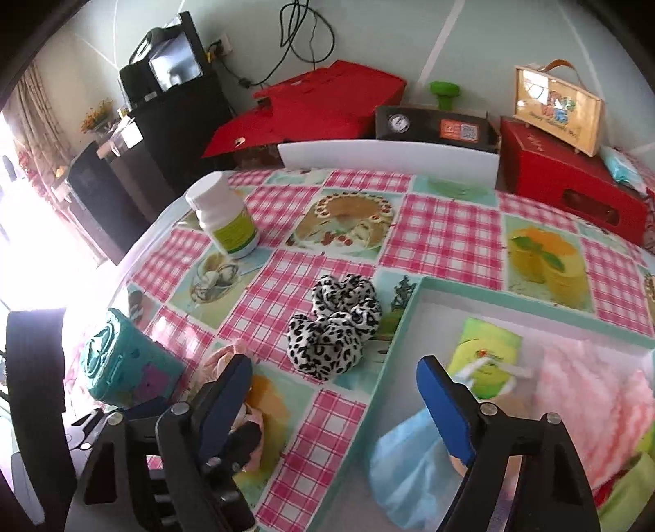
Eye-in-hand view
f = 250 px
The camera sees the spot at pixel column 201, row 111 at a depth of twenty-one inches.
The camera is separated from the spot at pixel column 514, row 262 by eight inches.
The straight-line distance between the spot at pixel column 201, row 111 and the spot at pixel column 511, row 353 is thirty-four inches.
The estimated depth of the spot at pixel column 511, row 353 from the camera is five inches.
